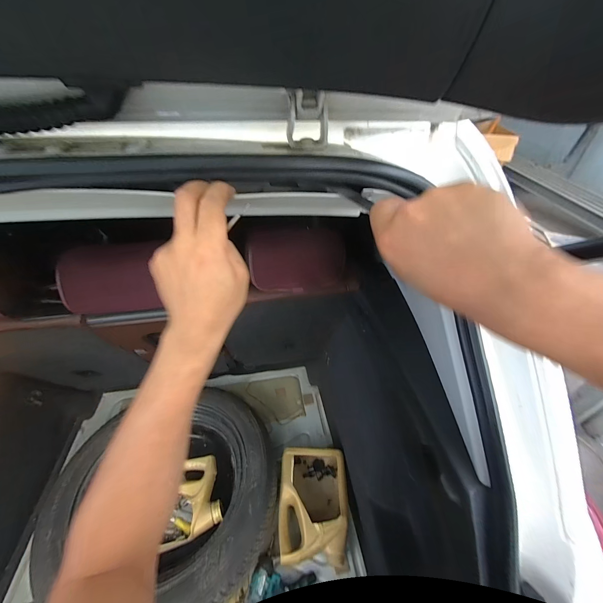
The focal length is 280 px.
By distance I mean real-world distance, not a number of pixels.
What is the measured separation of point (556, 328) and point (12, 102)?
42.2 cm

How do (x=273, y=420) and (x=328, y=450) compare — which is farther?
(x=273, y=420)

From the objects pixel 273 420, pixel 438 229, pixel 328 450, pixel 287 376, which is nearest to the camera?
pixel 438 229

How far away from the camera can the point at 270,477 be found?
850 mm

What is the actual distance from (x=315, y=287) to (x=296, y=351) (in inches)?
18.46

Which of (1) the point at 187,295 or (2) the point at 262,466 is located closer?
(1) the point at 187,295

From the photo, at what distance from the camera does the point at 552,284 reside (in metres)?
0.142

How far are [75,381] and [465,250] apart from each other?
52.87 inches

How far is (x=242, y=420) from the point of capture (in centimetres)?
94.8

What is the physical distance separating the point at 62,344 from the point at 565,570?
1369 millimetres

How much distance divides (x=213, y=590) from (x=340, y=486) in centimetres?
40.5

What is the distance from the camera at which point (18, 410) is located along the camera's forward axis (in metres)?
0.873

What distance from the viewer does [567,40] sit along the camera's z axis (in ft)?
0.503

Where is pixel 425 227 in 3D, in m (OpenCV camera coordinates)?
(0.081, -0.049, 0.181)

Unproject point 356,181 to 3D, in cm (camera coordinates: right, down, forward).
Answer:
(5.6, -12.2, 28.1)

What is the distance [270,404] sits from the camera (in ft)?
3.783

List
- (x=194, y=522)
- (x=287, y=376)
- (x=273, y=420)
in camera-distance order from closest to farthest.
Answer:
(x=194, y=522), (x=273, y=420), (x=287, y=376)

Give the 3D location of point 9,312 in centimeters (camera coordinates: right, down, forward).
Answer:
(-62.6, 2.3, 59.4)

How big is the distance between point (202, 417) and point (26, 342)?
0.610m

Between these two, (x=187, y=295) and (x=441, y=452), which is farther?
(x=441, y=452)

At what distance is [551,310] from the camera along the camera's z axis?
0.465 ft

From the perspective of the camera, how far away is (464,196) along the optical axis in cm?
17.5

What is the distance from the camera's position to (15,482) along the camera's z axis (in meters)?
0.867
